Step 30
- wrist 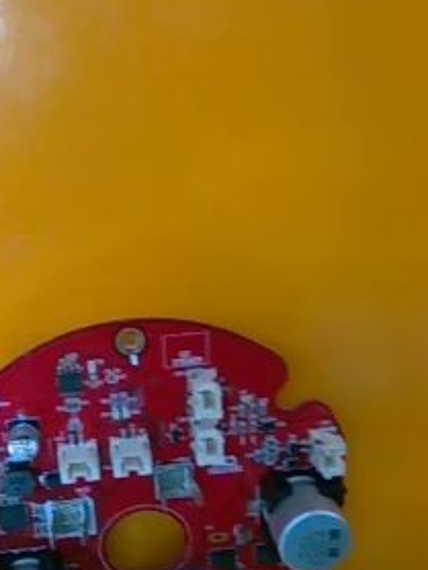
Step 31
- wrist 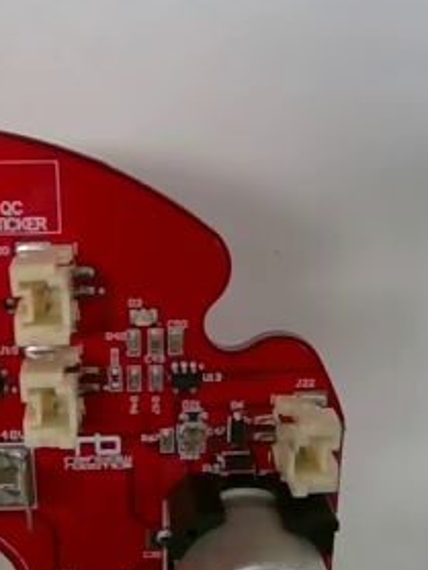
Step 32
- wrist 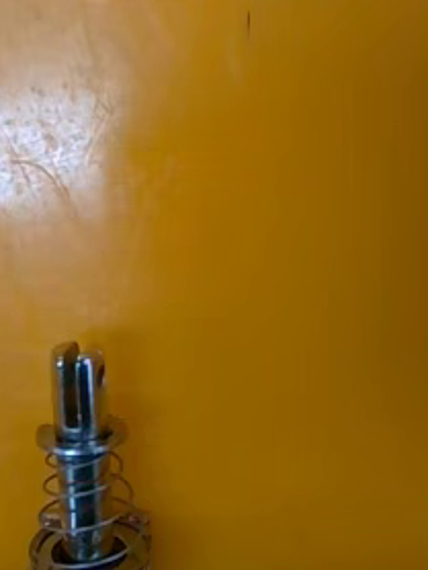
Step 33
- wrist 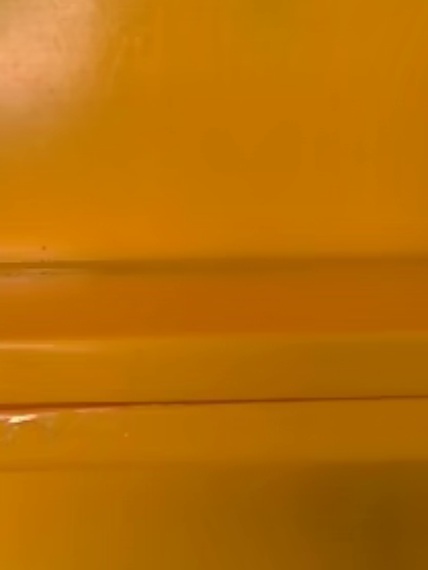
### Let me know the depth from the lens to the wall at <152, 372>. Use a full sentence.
The wall at <152, 372> is at a depth of 17.6 centimetres.

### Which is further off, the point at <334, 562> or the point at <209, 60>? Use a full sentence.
Of the point at <334, 562> and the point at <209, 60>, the camera is farther from the point at <334, 562>.

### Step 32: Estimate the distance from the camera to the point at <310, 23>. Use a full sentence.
The distance between the camera and the point at <310, 23> comes out to 8.9 centimetres.

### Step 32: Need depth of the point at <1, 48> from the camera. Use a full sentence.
The point at <1, 48> has a depth from the camera of 8.7 centimetres.

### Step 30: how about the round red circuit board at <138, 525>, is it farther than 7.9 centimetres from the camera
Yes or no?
yes

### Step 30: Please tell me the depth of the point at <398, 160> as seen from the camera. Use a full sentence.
The estimated depth of the point at <398, 160> from the camera is 18.3 centimetres.

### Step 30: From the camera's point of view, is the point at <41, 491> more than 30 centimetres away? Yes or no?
no

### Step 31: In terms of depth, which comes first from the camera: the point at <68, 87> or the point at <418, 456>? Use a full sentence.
From the camera's viewpoint, the closer of the point at <68, 87> and the point at <418, 456> is the point at <68, 87>.

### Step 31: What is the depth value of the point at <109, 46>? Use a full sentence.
By my estimate, the point at <109, 46> is 11.4 centimetres from the camera.

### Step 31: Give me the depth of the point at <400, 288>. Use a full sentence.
The estimated depth of the point at <400, 288> from the camera is 13.3 centimetres.

